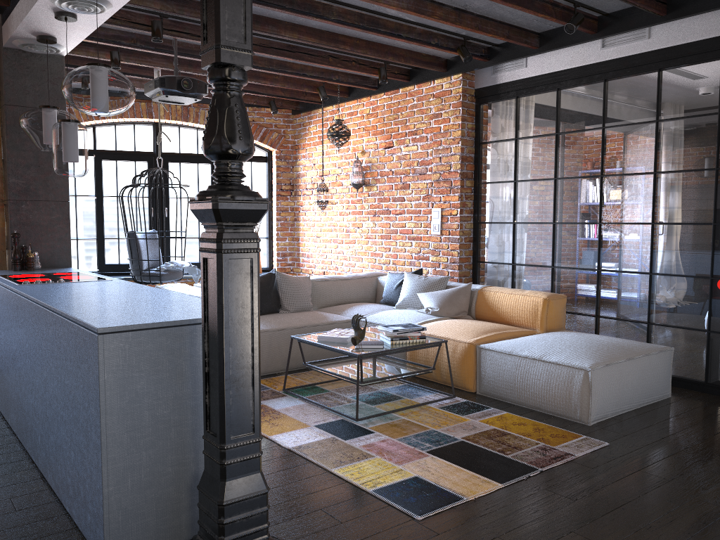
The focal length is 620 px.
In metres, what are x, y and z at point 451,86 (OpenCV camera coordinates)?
(0.87, -1.78, 5.90)

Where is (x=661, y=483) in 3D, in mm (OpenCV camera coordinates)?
(1390, 964, 2871)

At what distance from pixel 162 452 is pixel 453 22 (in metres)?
3.57

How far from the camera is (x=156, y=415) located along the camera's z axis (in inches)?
86.8

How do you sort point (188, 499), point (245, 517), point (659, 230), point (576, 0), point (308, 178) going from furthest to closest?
1. point (308, 178)
2. point (659, 230)
3. point (576, 0)
4. point (188, 499)
5. point (245, 517)

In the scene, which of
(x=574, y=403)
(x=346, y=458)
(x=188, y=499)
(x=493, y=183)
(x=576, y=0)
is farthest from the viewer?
(x=493, y=183)

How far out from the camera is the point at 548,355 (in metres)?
3.94

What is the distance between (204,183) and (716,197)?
42560 millimetres

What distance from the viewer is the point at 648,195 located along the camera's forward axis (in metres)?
4.66

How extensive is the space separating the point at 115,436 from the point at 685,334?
397 centimetres

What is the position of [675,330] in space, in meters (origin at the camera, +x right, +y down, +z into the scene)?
(2.30, 0.41, 4.56)

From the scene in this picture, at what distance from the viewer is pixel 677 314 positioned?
4539mm

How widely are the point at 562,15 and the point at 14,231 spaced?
165 inches

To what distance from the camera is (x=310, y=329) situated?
5069 millimetres

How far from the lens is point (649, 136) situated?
15.2 feet

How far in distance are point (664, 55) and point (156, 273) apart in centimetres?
477

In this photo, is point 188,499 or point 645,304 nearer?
point 188,499

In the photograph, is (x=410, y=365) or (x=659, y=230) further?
(x=659, y=230)

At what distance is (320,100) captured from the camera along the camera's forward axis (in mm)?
7473

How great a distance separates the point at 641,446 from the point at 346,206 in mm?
4607

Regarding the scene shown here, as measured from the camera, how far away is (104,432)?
6.89 feet

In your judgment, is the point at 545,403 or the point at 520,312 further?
the point at 520,312

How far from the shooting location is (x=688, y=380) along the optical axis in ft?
14.7
